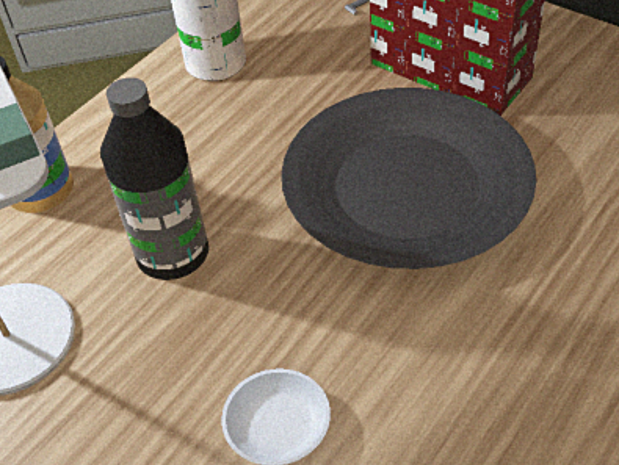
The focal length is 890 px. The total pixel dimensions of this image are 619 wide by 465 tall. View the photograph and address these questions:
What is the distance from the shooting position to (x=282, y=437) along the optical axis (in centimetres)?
66.9

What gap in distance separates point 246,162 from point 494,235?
0.256 m

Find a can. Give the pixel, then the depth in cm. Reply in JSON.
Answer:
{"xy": [207, 14], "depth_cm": 88.7}

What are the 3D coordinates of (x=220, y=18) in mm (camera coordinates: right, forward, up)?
(-89, 895, 215)

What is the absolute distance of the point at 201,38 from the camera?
90.8 centimetres

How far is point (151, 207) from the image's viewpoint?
710 millimetres

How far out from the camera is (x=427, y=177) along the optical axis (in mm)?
836

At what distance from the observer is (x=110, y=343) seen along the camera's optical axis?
0.740 metres

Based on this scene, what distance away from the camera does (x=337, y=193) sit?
0.830 metres

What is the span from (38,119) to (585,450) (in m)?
0.528

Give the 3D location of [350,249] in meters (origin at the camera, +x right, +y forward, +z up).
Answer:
(0.035, 0.765, -0.015)

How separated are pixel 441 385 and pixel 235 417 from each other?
0.161m

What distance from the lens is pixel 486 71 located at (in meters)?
0.863

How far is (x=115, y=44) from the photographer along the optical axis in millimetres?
2203

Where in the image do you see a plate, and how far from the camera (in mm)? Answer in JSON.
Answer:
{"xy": [408, 177], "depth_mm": 838}
